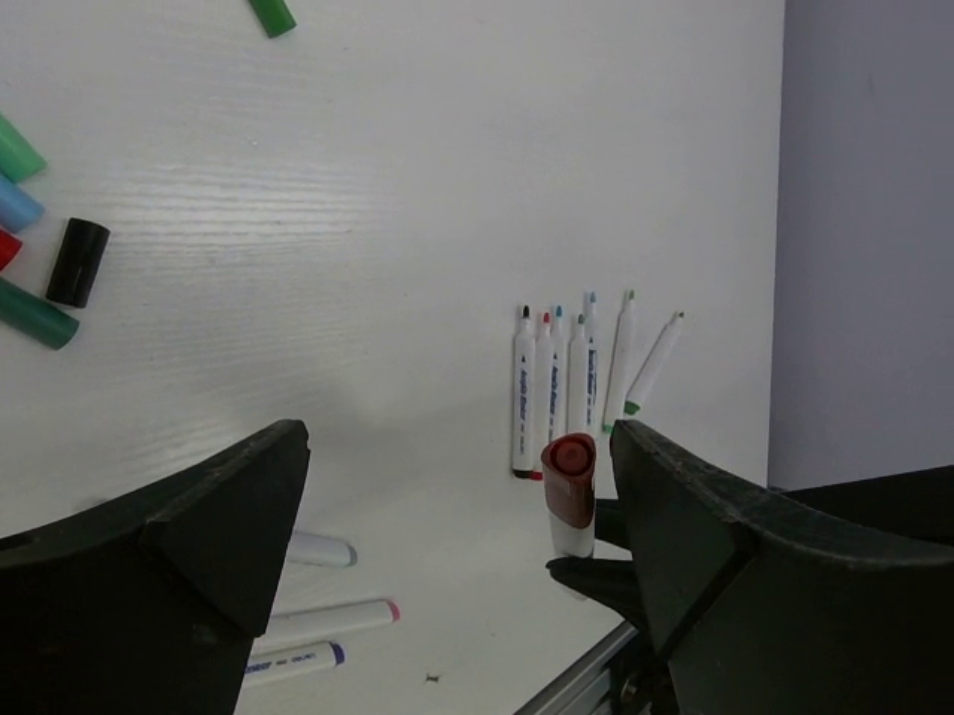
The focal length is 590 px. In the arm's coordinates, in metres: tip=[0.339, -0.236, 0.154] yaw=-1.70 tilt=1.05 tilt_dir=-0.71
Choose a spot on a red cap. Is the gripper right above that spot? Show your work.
Red cap: at (11, 245)
Where the gripper would land: (243, 385)
Offset right in the image: about -0.077 m
Offset up in the image: about 0.054 m
Image right, in the arm's axes = (cos(yaw), sin(yaw)) = (cos(-1.70), sin(-1.70)) = (-0.129, -0.992)
Image up, in the arm's axes = (-sin(yaw), cos(yaw)) = (0.992, -0.129)
Move = offset right * image right + offset up * image up = -0.077 * (-0.129, -0.992) + 0.054 * (0.992, -0.129) = (0.064, 0.069) m
Goal = tip + move = (0.339, -0.236) + (0.064, 0.069) = (0.403, -0.167) m
Length of the move = sqrt(0.064^2 + 0.069^2) = 0.094 m
Lined up (within 0.02 m)? 0.094 >= 0.02, so no
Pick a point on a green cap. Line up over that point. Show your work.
Green cap: at (21, 163)
Where the gripper would land: (243, 385)
Offset right in the image: about -0.073 m
Offset up in the image: about 0.079 m
Image right, in the arm's axes = (cos(yaw), sin(yaw)) = (cos(-1.70), sin(-1.70)) = (-0.129, -0.992)
Image up, in the arm's axes = (-sin(yaw), cos(yaw)) = (0.992, -0.129)
Move = offset right * image right + offset up * image up = -0.073 * (-0.129, -0.992) + 0.079 * (0.992, -0.129) = (0.088, 0.062) m
Goal = tip + move = (0.339, -0.236) + (0.088, 0.062) = (0.427, -0.174) m
Length of the move = sqrt(0.088^2 + 0.062^2) = 0.108 m
Already lined up (within 0.02 m)? 0.108 >= 0.02, so no
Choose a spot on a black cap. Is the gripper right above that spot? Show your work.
Black cap: at (84, 239)
Where the gripper would land: (243, 385)
Offset right in the image: about -0.057 m
Offset up in the image: about 0.057 m
Image right, in the arm's axes = (cos(yaw), sin(yaw)) = (cos(-1.70), sin(-1.70)) = (-0.129, -0.992)
Image up, in the arm's axes = (-sin(yaw), cos(yaw)) = (0.992, -0.129)
Move = offset right * image right + offset up * image up = -0.057 * (-0.129, -0.992) + 0.057 * (0.992, -0.129) = (0.064, 0.049) m
Goal = tip + move = (0.339, -0.236) + (0.064, 0.049) = (0.403, -0.187) m
Length of the move = sqrt(0.064^2 + 0.049^2) = 0.081 m
Lined up (within 0.02 m)? 0.081 >= 0.02, so no
